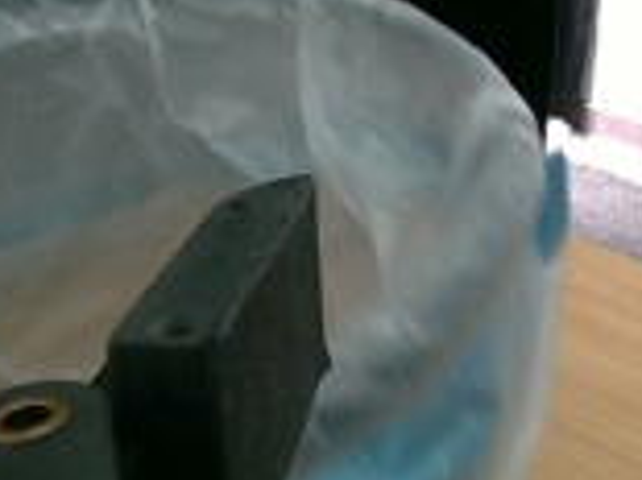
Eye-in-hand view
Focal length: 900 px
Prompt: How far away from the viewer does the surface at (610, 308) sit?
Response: 56 centimeters

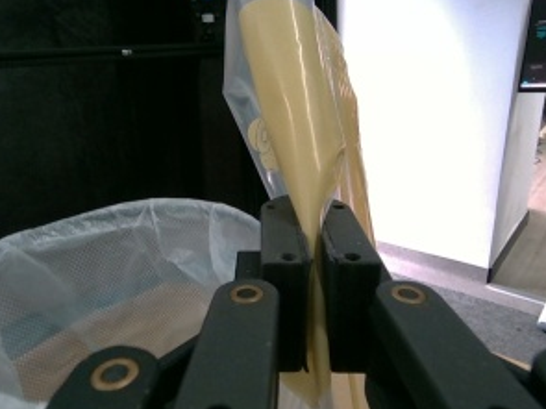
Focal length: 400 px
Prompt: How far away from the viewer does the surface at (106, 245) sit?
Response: 35 centimeters

